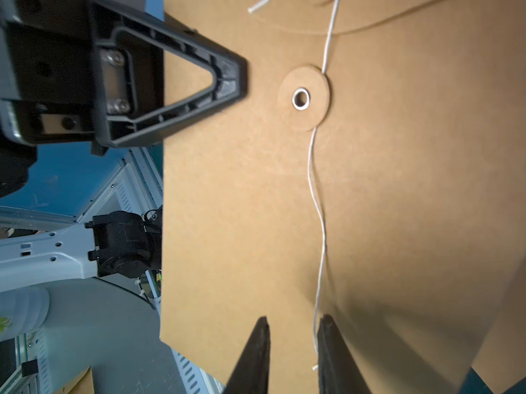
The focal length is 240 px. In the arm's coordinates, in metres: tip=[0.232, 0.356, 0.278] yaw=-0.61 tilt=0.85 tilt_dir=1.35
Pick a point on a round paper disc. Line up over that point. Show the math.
Round paper disc: pixel (303, 98)
Where the gripper would land: (308, 324)
Offset right in the image: about 0.014 m, after correcting for the viewing angle (in raw pixels, the point is left of the landing spot)
Offset up in the image: about 0.084 m
Image right, in the arm's axes = (cos(yaw), sin(yaw)) = (cos(-0.61), sin(-0.61)) = (0.820, -0.573)
Image up, in the arm's axes = (-sin(yaw), cos(yaw)) = (0.573, 0.820)
Move = offset right * image right + offset up * image up = 0.014 * (0.820, -0.573) + 0.084 * (0.573, 0.820) = (0.060, 0.061) m
New position = tip + move = (0.232, 0.356) + (0.060, 0.061) = (0.292, 0.417) m
Length of the move = sqrt(0.060^2 + 0.061^2) = 0.086 m
Already lined up (within 0.02 m)? 0.086 >= 0.02, so no
